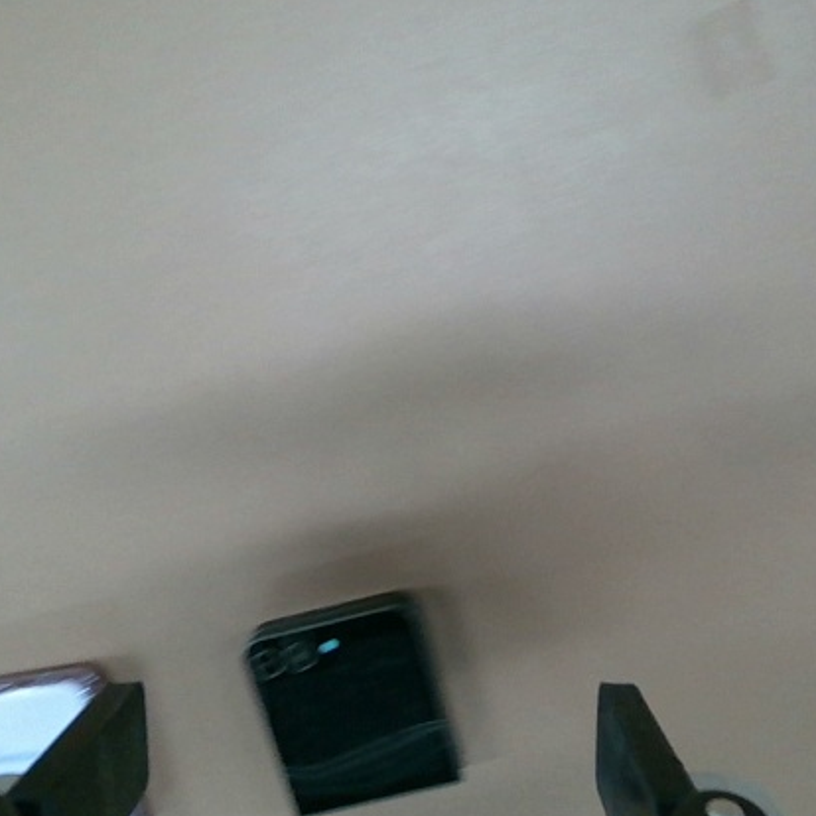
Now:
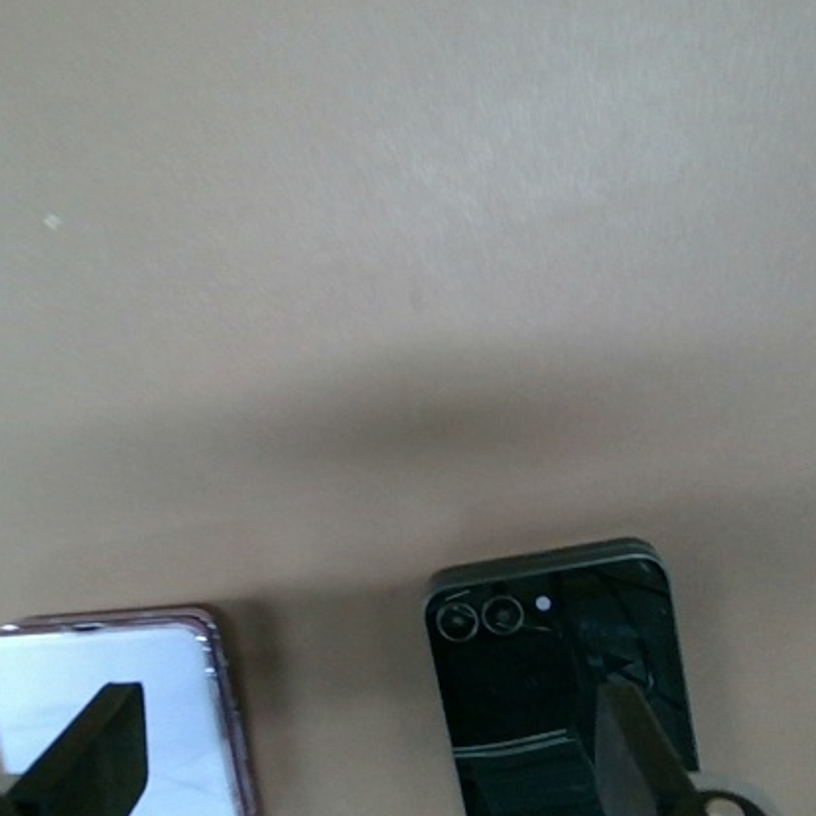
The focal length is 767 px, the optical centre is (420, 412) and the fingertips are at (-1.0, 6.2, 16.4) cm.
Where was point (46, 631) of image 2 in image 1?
out of view
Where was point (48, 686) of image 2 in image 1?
out of view
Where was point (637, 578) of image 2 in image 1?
[395, 622]
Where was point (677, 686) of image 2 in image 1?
[435, 698]
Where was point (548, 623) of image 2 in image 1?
[335, 659]
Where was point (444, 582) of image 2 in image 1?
[258, 635]
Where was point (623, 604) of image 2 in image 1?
[387, 641]
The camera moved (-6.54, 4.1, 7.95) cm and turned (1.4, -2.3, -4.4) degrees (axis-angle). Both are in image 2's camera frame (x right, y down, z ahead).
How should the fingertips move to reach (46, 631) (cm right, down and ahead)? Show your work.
Match in image 1: out of view, so can't triangulate
Depth by eye ≈ 22.8 cm
Right of the camera = (x - centre x) × depth / focal length = (46 - 420) × 22.8 / 767 = -11.1 cm
Down from the camera = (y - centre y) × depth / focal length = (631 - 412) × 22.8 / 767 = 6.5 cm
Offset = (right, down, depth) - fingertips = (-11.1, 6.5, 22.8) - (-1.0, 6.2, 16.4) = (-10.1, 0.3, 6.4) cm
Would closing now pinch that exact spot? no
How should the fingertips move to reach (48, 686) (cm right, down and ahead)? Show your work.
Match in image 1: out of view, so can't triangulate
Depth by eye ≈ 22.9 cm
Right of the camera ≈ -11.2 cm
Down from the camera ≈ 8.3 cm
Offset = (right, down, depth) - fingertips = (-11.2, 8.3, 22.9) - (-1.0, 6.2, 16.4) = (-10.2, 2.1, 6.5) cm
Would closing now pinch that exact spot? no
